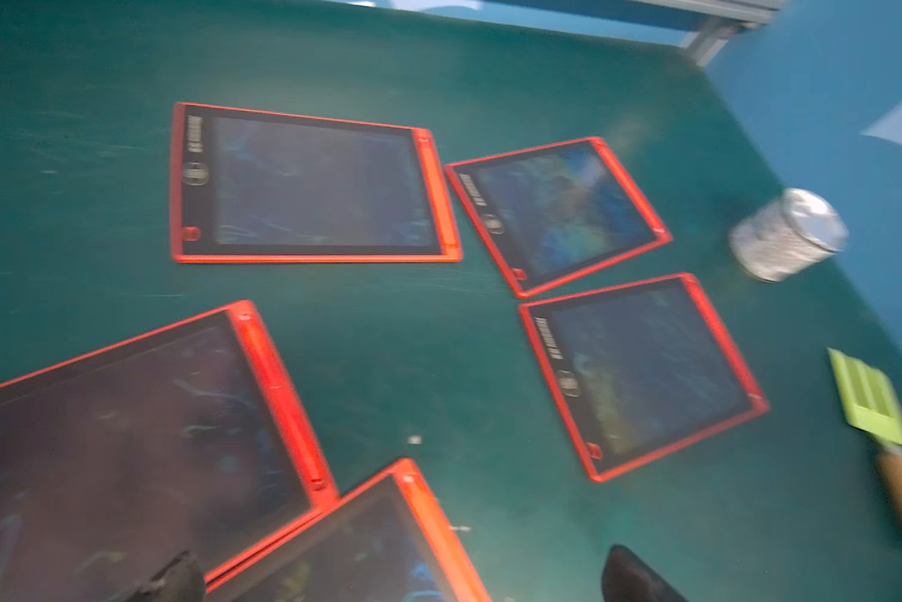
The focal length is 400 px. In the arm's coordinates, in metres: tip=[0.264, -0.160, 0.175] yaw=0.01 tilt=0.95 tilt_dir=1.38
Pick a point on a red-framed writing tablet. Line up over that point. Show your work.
Red-framed writing tablet: pixel (19, 500)
Spot straight below the gripper: (328, 544)
Offset right in the picture: about -0.160 m
Offset up in the picture: about 0.020 m
Picture right, in the arm's axes = (cos(yaw), sin(yaw)) = (cos(0.01), sin(0.01)) = (1.000, 0.010)
Picture up, in the arm's axes = (-sin(yaw), cos(yaw)) = (-0.010, 1.000)
Move = offset right * picture right + offset up * picture up = -0.160 * (1.000, 0.010) + 0.020 * (-0.010, 1.000) = (-0.160, 0.018) m
New position = tip + move = (0.264, -0.160) + (-0.160, 0.018) = (0.104, -0.142) m
Length of the move = sqrt((-0.160)^2 + 0.018^2) = 0.161 m
Lined up before moving (within 0.02 m)? 0.161 >= 0.02, so no
